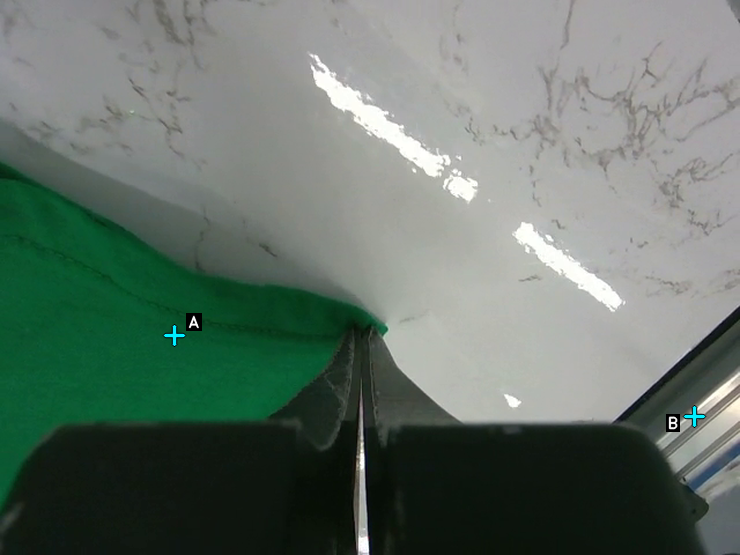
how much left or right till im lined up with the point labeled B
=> 172 mm to the right
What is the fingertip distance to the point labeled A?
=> Approx. 59 mm
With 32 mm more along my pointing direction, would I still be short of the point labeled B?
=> No
